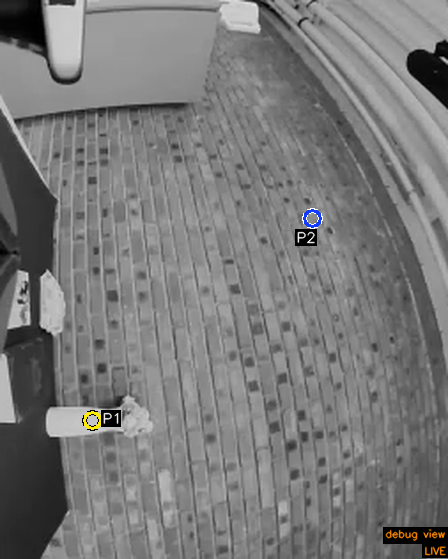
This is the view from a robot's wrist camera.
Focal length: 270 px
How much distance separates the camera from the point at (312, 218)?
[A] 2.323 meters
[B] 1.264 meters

[B]

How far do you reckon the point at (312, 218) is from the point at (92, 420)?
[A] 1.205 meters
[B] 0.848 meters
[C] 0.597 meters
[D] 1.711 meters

[A]

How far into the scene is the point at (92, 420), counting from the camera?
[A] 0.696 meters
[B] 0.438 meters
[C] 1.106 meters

[A]

